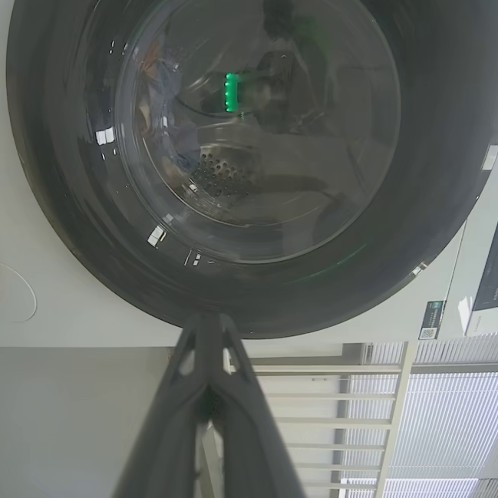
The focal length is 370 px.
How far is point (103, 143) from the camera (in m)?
0.391
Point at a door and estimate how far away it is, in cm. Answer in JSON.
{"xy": [257, 296], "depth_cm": 45.7}
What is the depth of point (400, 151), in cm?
37.2
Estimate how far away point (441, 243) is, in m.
0.385
